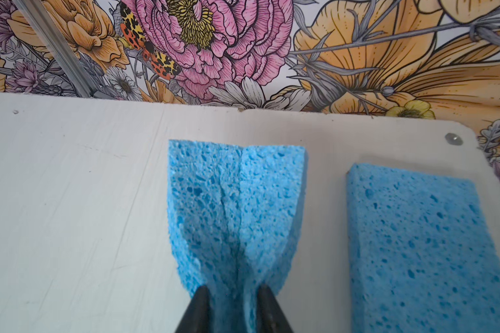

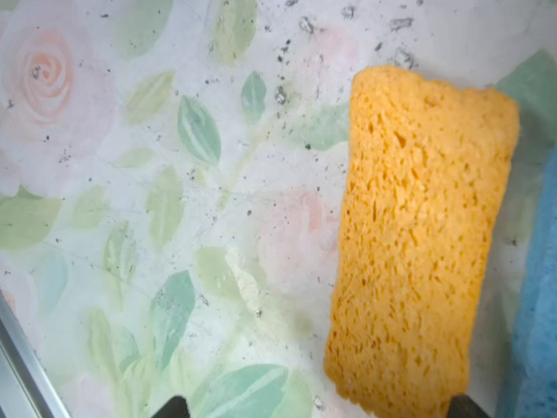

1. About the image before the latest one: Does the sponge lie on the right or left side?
right
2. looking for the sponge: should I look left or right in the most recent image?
right
